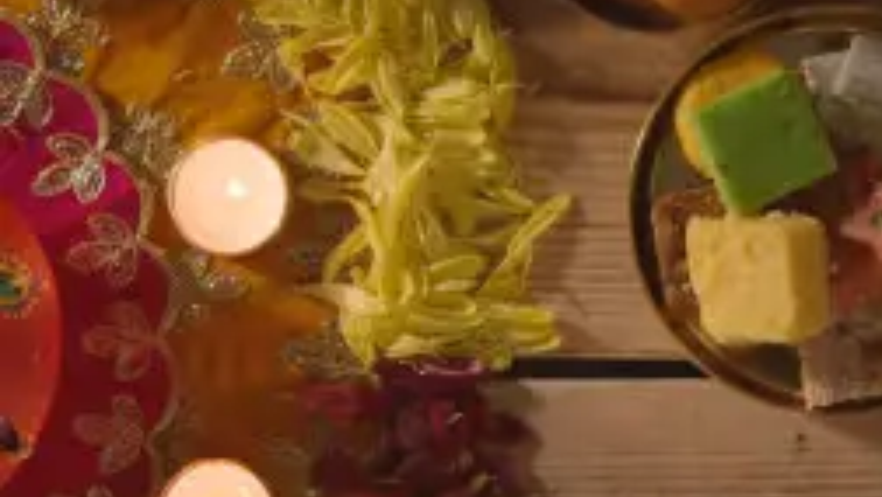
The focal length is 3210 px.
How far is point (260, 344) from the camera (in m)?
0.996
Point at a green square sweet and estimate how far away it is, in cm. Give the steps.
Pixel: (764, 141)
Edge pixels: (726, 201), (803, 82)
Size in the image = √((803 − 726)² + (201 − 82)²) = 142 px
Physical size ≈ 4.2 cm
Distance from the camera = focal length × physical size ÷ size in the image = 3210 × 4.2 ÷ 142 = 94.9 cm
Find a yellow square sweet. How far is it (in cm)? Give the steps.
Pixel: (761, 278)
Edge pixels: (691, 257), (827, 299)
Size in the image = √((827 − 691)² + (299 − 257)²) = 142 px
Physical size ≈ 4.2 cm
Distance from the camera = focal length × physical size ÷ size in the image = 3210 × 4.2 ÷ 142 = 94.9 cm
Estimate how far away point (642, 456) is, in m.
1.011
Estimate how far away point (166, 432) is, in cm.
99.0
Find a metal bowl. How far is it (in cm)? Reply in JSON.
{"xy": [677, 173], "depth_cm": 99.2}
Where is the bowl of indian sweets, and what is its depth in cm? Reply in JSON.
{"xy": [831, 211], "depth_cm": 97.5}
